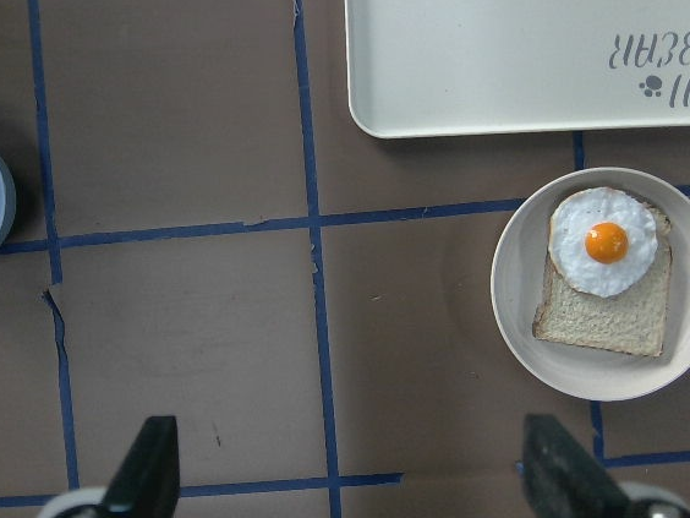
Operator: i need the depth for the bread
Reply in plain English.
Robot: Depth: 48.9cm.
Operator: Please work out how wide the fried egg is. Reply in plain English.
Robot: It measures about 9.0cm.
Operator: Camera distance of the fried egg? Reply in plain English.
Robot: The depth is 47.2cm.
